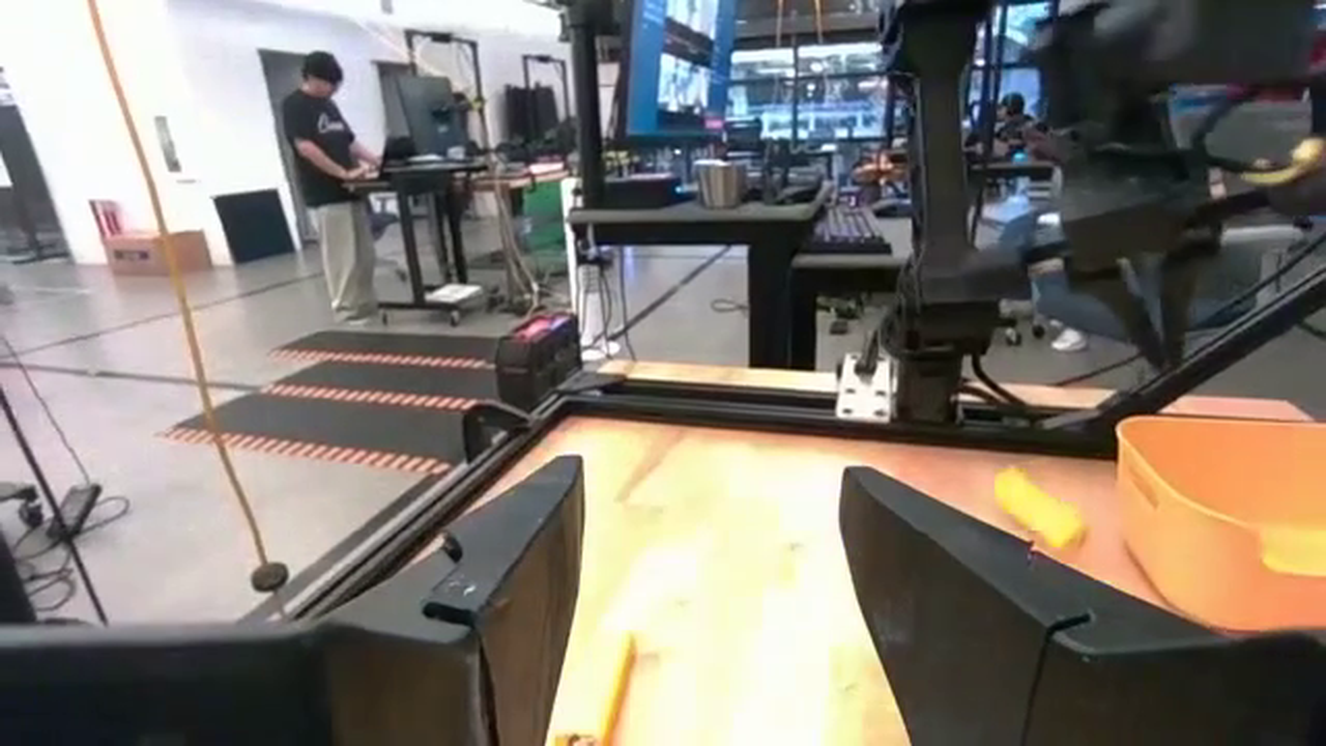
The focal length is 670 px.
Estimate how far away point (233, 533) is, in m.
2.045
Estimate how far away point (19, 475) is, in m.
2.329
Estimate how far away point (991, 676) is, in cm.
6.7
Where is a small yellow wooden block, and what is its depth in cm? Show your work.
Pixel: (1043, 514)
Edges: (996, 481), (1080, 538)
Size in the image = √((1080 − 996)² + (538 − 481)²) = 102 px
Actual size ≈ 7.2 cm
Depth = focal length × actual size ÷ size in the image = 670 × 7.2 ÷ 102 = 47.3 cm
